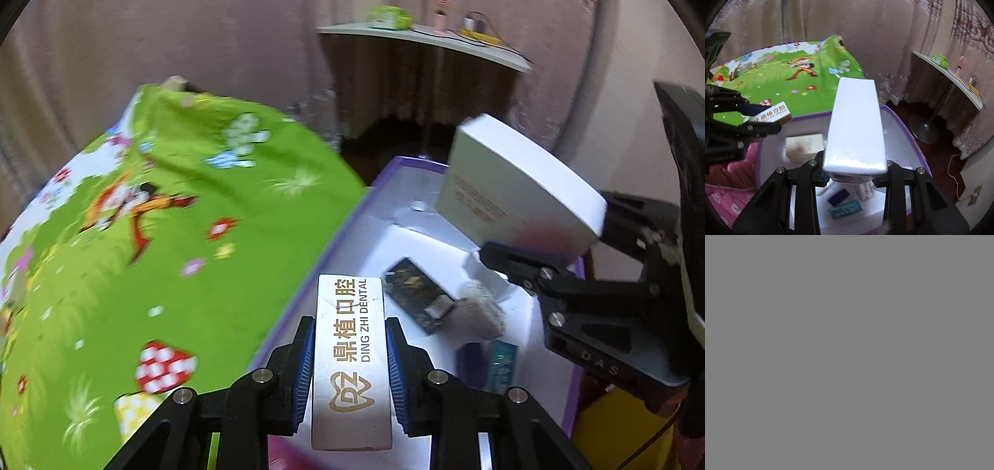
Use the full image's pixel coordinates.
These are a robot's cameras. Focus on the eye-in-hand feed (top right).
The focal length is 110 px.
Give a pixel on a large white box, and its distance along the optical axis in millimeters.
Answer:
(856,130), 71 millimeters

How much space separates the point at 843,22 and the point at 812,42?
24.0cm

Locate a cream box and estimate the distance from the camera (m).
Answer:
[804,146], 0.237 m

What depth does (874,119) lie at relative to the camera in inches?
3.02

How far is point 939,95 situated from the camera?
3.529 ft

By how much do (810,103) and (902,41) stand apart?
769mm

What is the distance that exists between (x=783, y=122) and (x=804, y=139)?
0.13 meters

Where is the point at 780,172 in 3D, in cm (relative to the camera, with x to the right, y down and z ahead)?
(-5.2, 4.4, 6.1)

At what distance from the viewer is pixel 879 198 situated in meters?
0.21

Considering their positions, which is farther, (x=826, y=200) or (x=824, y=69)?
(x=824, y=69)

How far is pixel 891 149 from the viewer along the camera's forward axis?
28.2 centimetres

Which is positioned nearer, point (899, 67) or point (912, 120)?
point (899, 67)

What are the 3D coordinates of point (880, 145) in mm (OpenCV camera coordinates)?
(19, 20, 67)

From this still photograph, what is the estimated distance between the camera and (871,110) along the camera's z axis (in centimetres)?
8.2

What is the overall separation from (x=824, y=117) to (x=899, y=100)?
1.06 metres

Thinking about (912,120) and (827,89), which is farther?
(912,120)

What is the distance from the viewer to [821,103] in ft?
0.86

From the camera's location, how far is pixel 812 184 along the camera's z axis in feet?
0.19

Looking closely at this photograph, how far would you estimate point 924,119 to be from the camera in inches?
45.90
